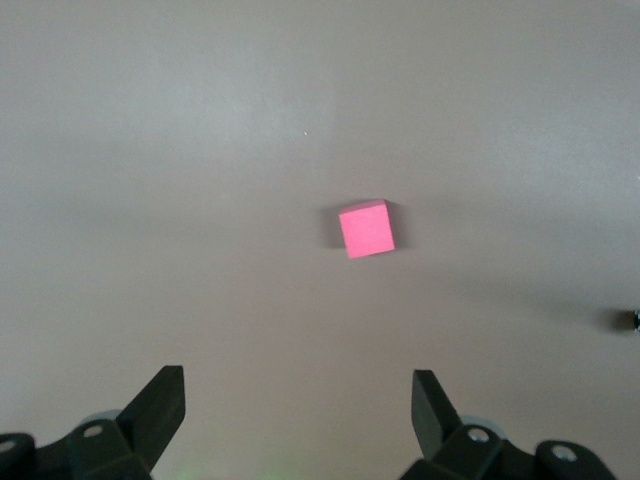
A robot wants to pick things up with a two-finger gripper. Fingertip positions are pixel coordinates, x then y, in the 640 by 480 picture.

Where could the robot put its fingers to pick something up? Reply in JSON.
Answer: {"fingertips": [[337, 233], [397, 219]]}

